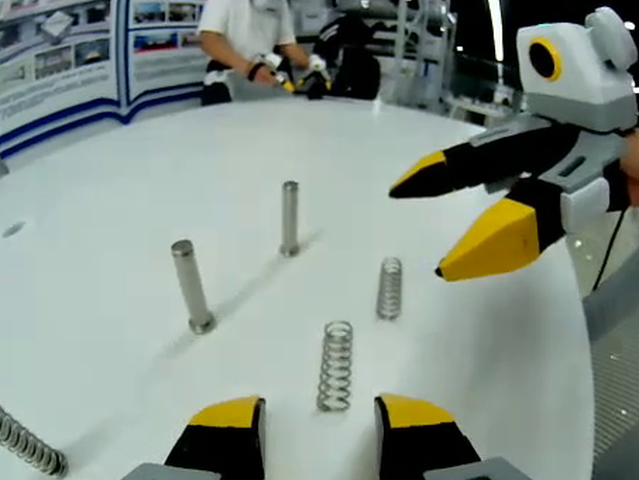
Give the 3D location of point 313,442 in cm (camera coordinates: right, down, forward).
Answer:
(-0.2, 9.1, 11.2)

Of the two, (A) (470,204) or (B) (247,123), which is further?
(B) (247,123)

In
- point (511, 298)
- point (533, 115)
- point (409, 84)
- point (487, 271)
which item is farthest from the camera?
point (409, 84)

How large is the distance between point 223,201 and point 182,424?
24.5cm

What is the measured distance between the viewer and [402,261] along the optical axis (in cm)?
23.7

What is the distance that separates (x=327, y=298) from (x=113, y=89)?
2.256 metres

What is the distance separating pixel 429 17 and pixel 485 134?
348.1 centimetres

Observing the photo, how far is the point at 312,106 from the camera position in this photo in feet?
3.581

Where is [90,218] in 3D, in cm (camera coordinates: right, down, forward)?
(-26.7, -3.0, 27.5)

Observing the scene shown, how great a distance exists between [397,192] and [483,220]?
0.089m

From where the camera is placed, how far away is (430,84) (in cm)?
301.1

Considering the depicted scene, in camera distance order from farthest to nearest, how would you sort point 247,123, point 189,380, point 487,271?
point 247,123 → point 189,380 → point 487,271

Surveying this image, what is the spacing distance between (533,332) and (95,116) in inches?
92.52

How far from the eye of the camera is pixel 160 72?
178.9cm

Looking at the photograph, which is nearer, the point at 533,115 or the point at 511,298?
the point at 533,115

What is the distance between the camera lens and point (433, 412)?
3.17 inches

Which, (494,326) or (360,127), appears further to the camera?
(360,127)

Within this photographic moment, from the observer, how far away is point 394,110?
121.0 centimetres

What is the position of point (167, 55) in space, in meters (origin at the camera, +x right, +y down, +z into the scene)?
(-1.153, -1.439, 1.762)

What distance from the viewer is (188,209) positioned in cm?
29.5

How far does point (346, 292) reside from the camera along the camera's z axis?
7.97 inches

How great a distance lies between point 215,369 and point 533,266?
29.4 cm

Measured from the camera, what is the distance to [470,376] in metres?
0.144
